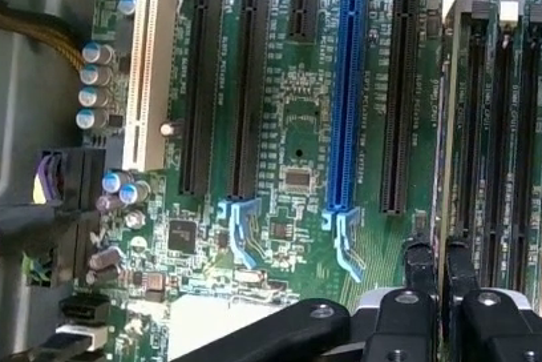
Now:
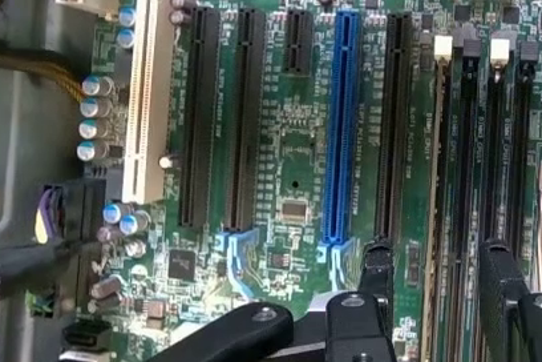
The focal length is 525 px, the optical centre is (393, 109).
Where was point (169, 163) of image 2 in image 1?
[170, 130]
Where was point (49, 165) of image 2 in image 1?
[48, 133]
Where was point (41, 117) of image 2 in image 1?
[40, 83]
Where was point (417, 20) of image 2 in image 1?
out of view
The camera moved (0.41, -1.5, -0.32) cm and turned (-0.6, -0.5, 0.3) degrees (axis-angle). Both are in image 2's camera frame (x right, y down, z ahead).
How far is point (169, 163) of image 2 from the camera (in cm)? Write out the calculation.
In image 1: (170, 130)
Lens distortion: small
With the camera's turn undone = (170, 130) rotated by (0.6, 0.5, -0.3) degrees = (176, 126)
Parallax in y = 126 - 163 = -37 px
Pixels from centre = 126 - 109 = 17 px
Depth = (focal length * move down - pixels from centre * move ahead) / parallax = (525 * (-1.5) - 17 * (-0.32)) / (-37) = (-787.5 - (-5.44)) / (-37) = -782.06 / (-37) = 21.1 cm
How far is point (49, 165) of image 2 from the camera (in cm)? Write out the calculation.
In image 1: (48, 133)
Lens distortion: small
With the camera's turn undone = (48, 133) rotated by (0.6, 0.5, -0.3) degrees = (55, 129)
Parallax in y = 129 - 165 = -36 px
Pixels from centre = 129 - 109 = 20 px
Depth = (focal length * move down - pixels from centre * move ahead) / parallax = (525 * (-1.5) - 20 * (-0.32)) / (-36) = (-787.5 - (-6.4)) / (-36) = -781.1 / (-36) = 21.7 cm
